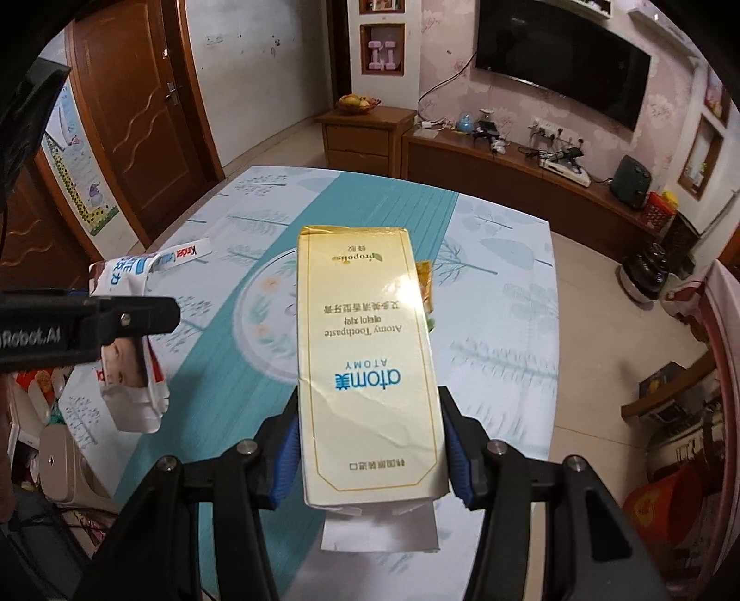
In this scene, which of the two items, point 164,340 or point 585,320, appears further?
point 585,320

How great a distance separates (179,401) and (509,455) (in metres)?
0.310

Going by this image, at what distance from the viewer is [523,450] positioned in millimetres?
216

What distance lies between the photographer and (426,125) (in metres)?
1.411

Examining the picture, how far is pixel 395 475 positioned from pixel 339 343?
5.0 cm

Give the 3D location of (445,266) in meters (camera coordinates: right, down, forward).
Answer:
(0.094, -0.065, 0.345)

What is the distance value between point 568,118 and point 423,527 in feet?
6.491

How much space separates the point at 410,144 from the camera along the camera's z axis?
134.1 cm

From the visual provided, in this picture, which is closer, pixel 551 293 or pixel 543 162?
pixel 551 293

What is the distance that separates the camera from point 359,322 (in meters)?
0.104

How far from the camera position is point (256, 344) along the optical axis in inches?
11.30

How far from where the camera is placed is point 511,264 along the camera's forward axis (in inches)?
13.68

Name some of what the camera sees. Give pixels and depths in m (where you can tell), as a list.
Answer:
- dark flat television (560, 60)
- long low wooden sideboard (509, 171): 1.228 m
- small wooden cabinet (361, 134): 1.299 m
- brown wooden door (134, 120)
- pale gold toothpaste box (366, 361): 0.099 m

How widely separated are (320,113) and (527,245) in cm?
325.5

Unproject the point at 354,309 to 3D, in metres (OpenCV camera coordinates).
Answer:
(-0.006, -0.003, 0.106)

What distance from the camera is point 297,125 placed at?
92.26 inches

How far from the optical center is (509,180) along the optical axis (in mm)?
1263

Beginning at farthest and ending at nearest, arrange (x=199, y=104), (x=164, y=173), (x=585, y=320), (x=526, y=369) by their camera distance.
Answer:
(x=164, y=173), (x=199, y=104), (x=585, y=320), (x=526, y=369)
